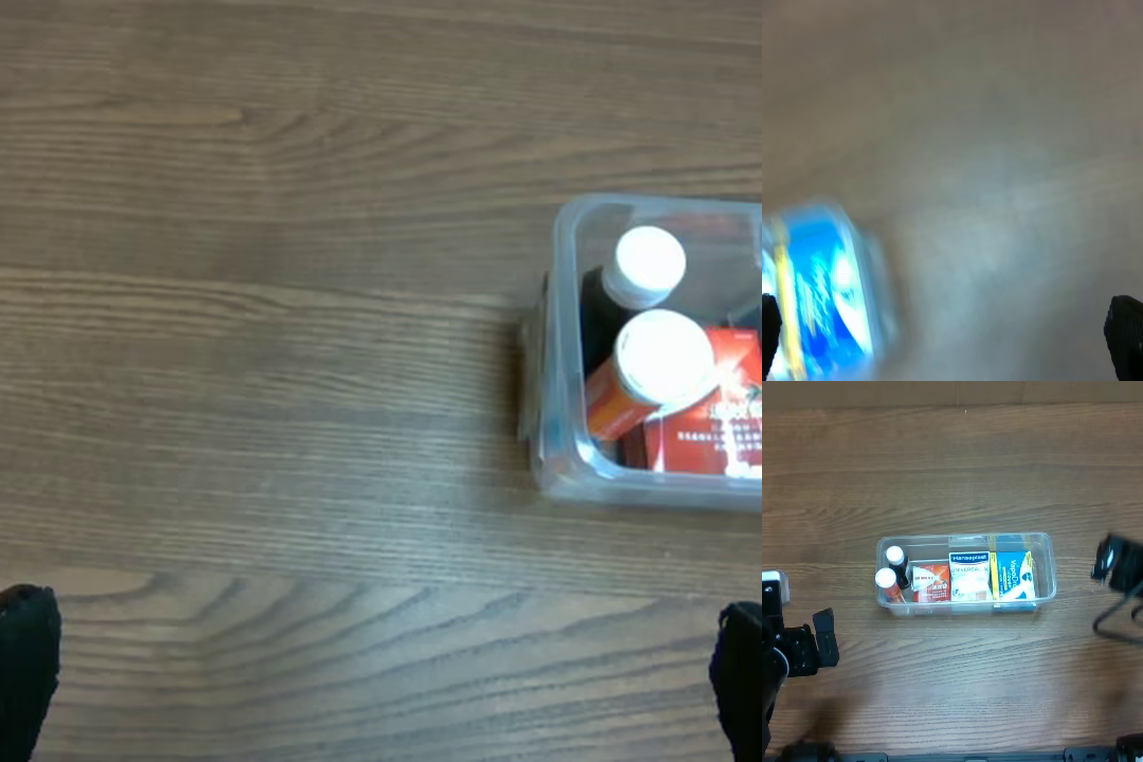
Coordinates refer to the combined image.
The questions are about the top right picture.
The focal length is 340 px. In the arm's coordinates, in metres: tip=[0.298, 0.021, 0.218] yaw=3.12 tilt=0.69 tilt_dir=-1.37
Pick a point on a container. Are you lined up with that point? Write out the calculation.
Container: at (819, 286)
Where the gripper would land, going straight down: (985, 286)
Offset right in the picture ≈ -0.147 m
Offset up in the picture ≈ 0.000 m
Picture right, in the arm's axes = (cos(yaw), sin(yaw)) = (cos(3.12), sin(3.12)) = (-1.000, 0.022)
Picture up, in the arm's axes = (-sin(yaw), cos(yaw)) = (-0.022, -1.000)
Move = offset right * picture right + offset up * picture up = -0.147 * (-1.000, 0.022) + 0.000 * (-0.022, -1.000) = (0.147, -0.003) m
New position = tip + move = (0.298, 0.021) + (0.147, -0.003) = (0.445, 0.018) m
Distance to move = sqrt(0.147^2 + (-0.003)^2) = 0.147 m
Lined up (within 0.02 m)? 0.147 >= 0.02, so no
